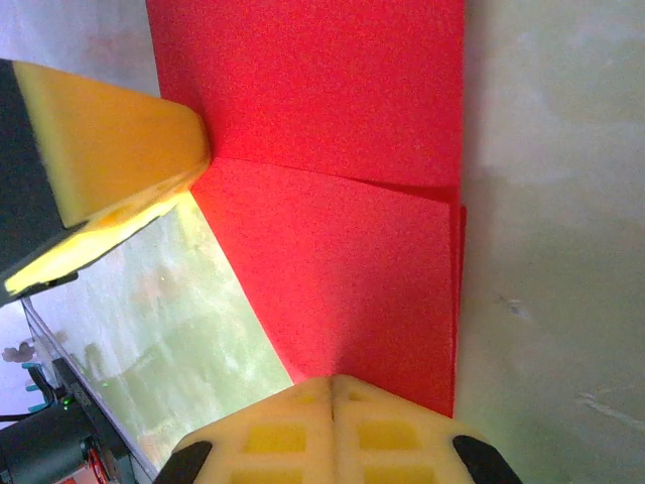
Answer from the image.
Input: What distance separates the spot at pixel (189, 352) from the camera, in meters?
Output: 0.157
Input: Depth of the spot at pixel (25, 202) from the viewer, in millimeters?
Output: 81
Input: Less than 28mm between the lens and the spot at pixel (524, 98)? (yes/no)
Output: No.
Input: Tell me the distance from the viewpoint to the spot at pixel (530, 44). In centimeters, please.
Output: 5.0
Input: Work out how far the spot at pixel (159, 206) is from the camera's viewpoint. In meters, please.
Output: 0.116
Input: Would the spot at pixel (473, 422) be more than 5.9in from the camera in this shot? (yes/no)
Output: No.
